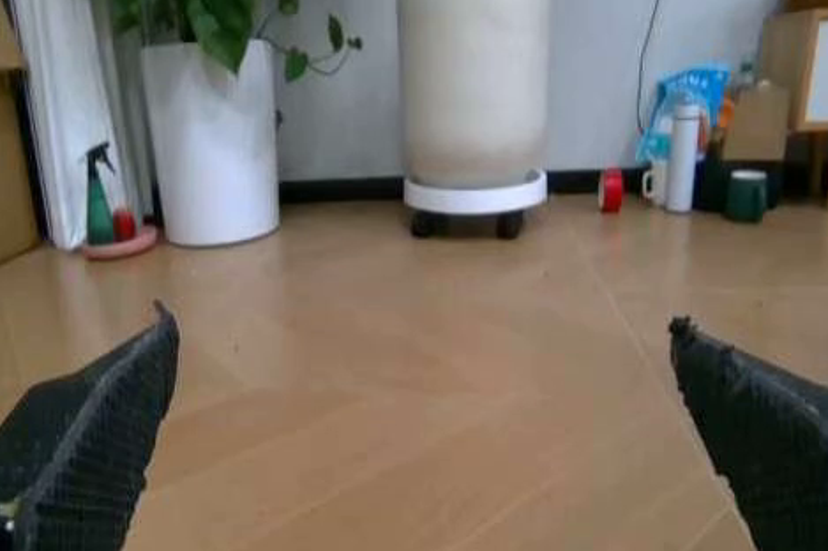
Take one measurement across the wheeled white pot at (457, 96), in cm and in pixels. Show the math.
Actual size ≈ 37.3 cm
Opposite edges: (401, 95), (545, 98)
Apparent size = sqrt((545 - 401)^2 + (98 - 95)^2) = 144 px
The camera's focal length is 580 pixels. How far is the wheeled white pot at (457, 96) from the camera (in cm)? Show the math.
Depth = focal length * actual size / apparent size = 580 * 37.3 / 144 = 150.2 cm
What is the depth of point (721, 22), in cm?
172.9
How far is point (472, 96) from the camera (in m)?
1.409
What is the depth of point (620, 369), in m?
0.877
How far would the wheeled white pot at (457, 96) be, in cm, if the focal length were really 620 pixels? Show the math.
Depth = focal length * actual size / apparent size = 620 * 37.3 / 144 = 160.6 cm
